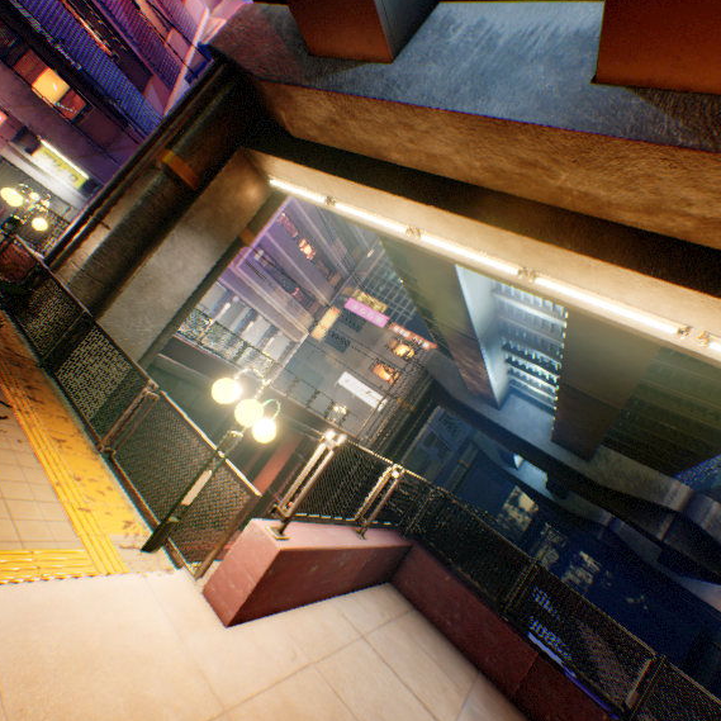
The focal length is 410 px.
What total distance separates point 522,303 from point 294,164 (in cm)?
943

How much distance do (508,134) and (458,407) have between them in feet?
78.0

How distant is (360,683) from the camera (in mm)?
4888

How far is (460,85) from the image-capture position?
5879 mm

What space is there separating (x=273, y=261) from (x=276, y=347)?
27.1ft

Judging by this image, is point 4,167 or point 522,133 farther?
point 4,167

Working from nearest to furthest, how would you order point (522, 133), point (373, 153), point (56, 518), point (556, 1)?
1. point (56, 518)
2. point (522, 133)
3. point (556, 1)
4. point (373, 153)

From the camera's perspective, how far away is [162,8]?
20.5 meters

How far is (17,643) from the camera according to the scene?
108 inches

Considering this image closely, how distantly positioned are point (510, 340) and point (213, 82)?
1435cm

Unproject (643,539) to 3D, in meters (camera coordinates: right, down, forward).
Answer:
(28.19, 17.74, 41.37)

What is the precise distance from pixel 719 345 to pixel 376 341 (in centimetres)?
3944

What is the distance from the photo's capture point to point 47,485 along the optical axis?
4320mm

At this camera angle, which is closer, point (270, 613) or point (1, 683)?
point (1, 683)

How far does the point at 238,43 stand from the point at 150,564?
1063 cm

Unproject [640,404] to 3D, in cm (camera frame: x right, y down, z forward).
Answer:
(1127, 175, 1652)

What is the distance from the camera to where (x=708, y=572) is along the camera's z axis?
20741 mm

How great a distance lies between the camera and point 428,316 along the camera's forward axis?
77.7 feet

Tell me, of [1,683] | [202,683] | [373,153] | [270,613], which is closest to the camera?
[1,683]

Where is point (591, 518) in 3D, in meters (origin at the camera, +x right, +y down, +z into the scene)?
(24.26, 16.58, 43.51)

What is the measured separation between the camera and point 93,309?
9629 millimetres

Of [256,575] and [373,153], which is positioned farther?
[373,153]

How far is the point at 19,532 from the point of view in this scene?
3.55m
